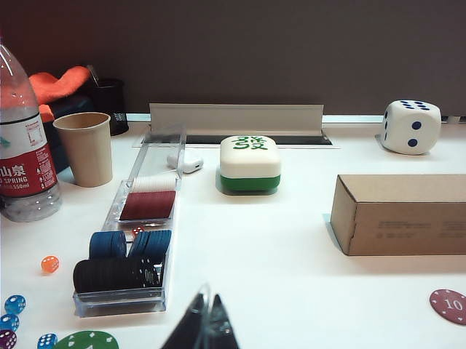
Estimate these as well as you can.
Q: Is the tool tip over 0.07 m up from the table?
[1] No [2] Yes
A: [2] Yes
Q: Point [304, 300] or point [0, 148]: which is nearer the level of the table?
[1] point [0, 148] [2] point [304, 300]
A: [2] point [304, 300]
